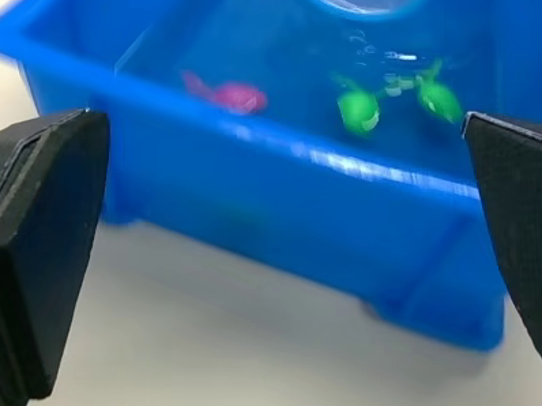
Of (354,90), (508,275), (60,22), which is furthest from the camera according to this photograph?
(354,90)

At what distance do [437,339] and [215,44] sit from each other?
17.2cm

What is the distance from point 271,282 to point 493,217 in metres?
0.139

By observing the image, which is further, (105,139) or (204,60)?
(204,60)

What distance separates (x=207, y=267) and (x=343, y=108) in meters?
0.091

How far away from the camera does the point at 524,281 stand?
0.266 feet

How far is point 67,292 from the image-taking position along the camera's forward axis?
74 millimetres

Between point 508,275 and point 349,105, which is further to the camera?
point 349,105

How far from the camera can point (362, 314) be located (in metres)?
0.217

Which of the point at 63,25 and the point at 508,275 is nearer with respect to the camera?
the point at 508,275

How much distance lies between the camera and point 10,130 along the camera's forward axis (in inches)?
2.94

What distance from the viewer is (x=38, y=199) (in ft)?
0.208

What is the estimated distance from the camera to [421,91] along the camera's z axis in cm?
25.1

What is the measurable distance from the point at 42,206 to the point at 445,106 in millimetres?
213

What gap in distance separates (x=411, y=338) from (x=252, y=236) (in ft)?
0.242

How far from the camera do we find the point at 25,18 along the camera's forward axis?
0.174 m

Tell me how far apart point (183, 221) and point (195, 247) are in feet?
0.051

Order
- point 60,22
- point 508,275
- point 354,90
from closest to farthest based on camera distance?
point 508,275 → point 60,22 → point 354,90

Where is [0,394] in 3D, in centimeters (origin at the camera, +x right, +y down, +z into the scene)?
(-3.2, 2.3, 6.5)

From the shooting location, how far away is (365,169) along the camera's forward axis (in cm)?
15.2

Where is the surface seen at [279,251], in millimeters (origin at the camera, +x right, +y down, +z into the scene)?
(3, 18, 209)

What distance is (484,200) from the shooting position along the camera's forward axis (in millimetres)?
93

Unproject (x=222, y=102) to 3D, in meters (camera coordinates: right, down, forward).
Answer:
(-0.022, -0.046, 0.240)
